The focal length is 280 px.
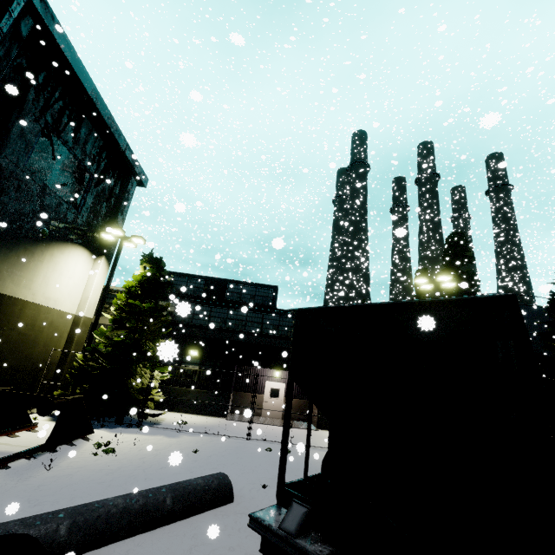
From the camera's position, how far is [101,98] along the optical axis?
570 inches

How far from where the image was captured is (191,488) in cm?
678

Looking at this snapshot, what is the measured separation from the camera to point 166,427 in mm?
14055

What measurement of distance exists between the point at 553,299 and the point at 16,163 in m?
39.0

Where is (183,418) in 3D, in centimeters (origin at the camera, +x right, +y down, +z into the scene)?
(-569, 852, 1678)

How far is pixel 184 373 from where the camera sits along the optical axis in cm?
1914

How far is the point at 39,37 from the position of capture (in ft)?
37.2

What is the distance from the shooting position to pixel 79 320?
16.2 m

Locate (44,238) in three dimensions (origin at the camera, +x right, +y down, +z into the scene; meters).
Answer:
(-11.21, -1.86, 13.36)

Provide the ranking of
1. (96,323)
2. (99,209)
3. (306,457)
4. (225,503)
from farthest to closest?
(99,209) > (96,323) > (225,503) > (306,457)

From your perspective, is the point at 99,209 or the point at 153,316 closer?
the point at 153,316

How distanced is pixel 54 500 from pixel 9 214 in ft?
36.0

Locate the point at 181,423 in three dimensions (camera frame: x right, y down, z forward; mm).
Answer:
(-5134, 7829, 14867)

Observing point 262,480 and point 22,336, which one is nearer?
point 262,480

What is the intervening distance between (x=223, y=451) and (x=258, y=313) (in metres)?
10.4

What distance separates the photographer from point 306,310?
464 cm

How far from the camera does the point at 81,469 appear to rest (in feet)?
26.7

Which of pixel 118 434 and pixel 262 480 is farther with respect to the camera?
pixel 118 434

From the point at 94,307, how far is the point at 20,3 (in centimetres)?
1391

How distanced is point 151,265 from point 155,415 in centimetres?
870

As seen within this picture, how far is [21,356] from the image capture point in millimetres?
12961

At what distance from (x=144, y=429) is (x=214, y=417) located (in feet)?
37.0

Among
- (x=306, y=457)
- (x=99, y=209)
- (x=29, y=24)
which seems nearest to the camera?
(x=306, y=457)
